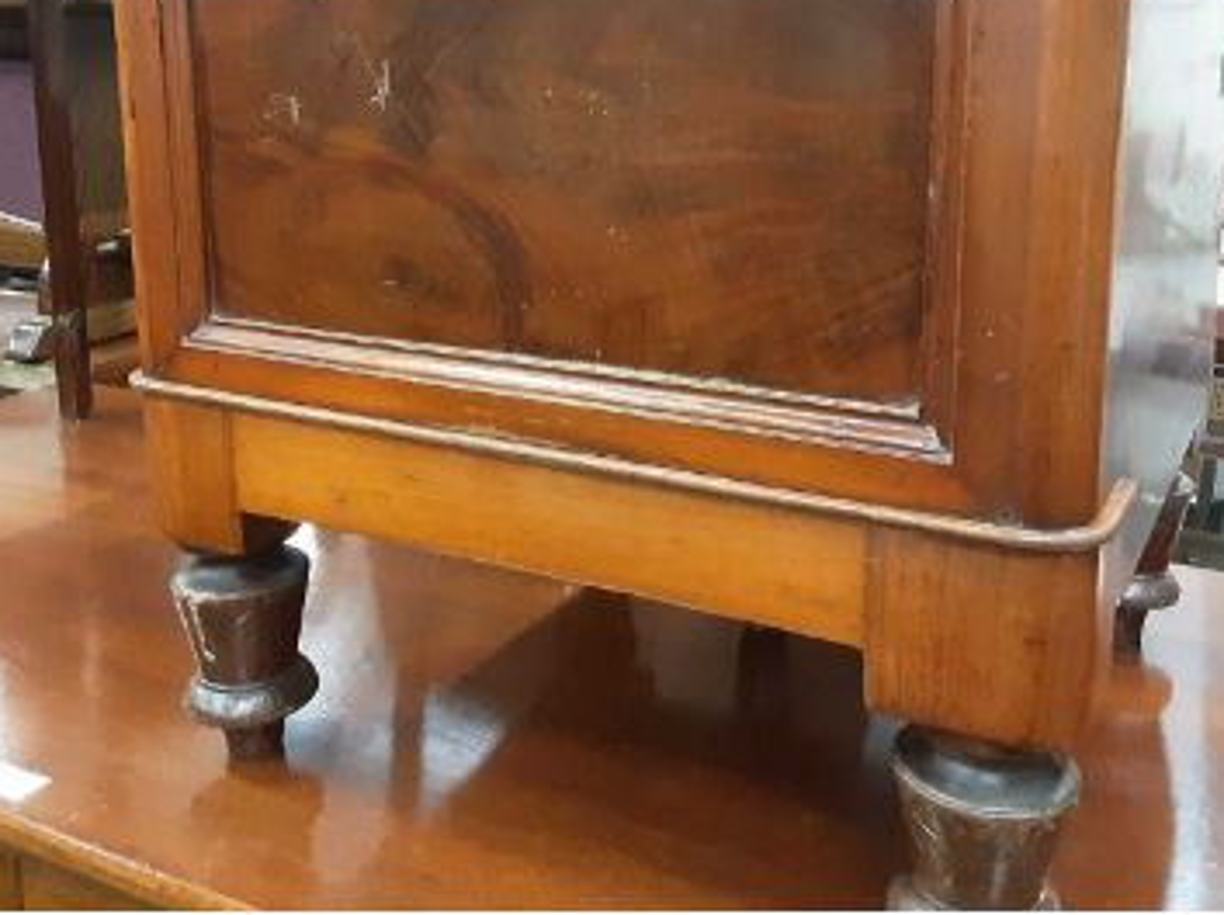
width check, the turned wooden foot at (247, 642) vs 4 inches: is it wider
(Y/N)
N

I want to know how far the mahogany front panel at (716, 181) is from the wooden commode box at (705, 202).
0.4 inches

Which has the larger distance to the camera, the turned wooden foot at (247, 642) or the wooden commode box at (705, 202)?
the turned wooden foot

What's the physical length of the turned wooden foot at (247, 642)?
4.3 inches

